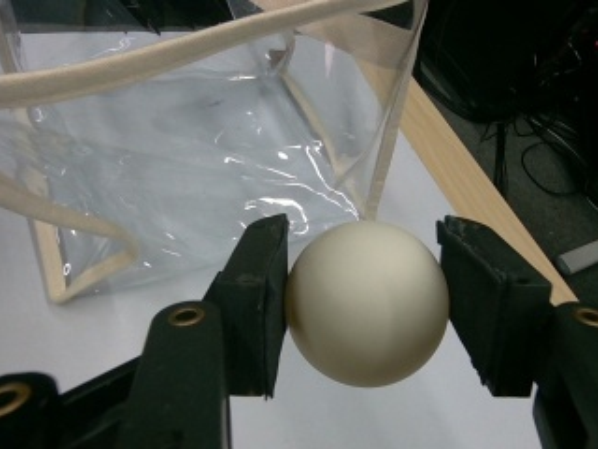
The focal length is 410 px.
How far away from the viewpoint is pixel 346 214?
36.0 centimetres

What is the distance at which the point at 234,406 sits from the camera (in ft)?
0.85

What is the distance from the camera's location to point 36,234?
29.3 centimetres

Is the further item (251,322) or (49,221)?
(49,221)

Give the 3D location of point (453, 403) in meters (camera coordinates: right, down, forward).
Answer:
(0.113, 0.131, 0.288)

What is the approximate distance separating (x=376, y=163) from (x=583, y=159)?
1.57 m

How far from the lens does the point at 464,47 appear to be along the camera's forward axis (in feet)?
4.75

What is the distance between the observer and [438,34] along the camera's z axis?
1.48m

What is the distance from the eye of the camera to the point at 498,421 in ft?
0.94

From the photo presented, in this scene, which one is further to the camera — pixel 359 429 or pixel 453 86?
pixel 453 86

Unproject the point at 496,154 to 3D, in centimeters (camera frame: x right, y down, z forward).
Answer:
(72.7, -25.9, 144.0)

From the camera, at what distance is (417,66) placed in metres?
1.40

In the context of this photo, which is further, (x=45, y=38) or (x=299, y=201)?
(x=45, y=38)

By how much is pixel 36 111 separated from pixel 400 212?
0.32 meters

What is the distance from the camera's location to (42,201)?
17.8 cm

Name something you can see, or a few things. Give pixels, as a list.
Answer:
- cream ball [367,302]

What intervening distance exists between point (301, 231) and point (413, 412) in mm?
161

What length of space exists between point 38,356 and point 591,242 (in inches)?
61.11
